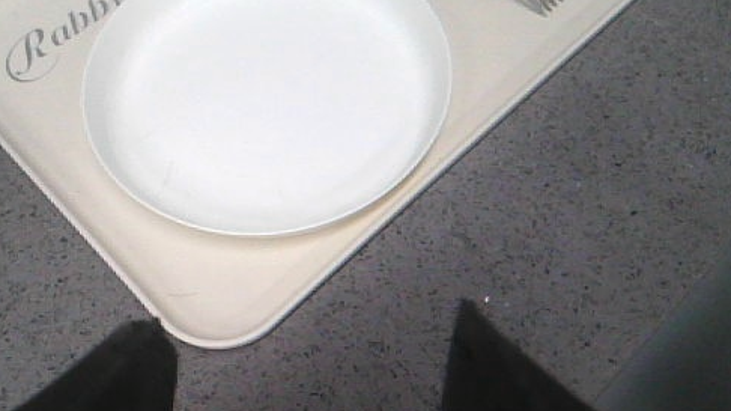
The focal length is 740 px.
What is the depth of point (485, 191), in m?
0.351
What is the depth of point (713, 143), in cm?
35.5
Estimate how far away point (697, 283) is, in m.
0.322
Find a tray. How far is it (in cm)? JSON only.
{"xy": [12, 42], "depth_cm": 41.4}
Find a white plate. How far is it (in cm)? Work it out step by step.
Position in the image: (266, 86)
Opposite edges: (84, 86), (448, 86)
Apparent size = 448 − 84 = 364 px
Real size ≈ 18.2 cm
Distance from the camera = focal length × real size ÷ apparent size = 740 × 18.2 ÷ 364 = 37.0 cm
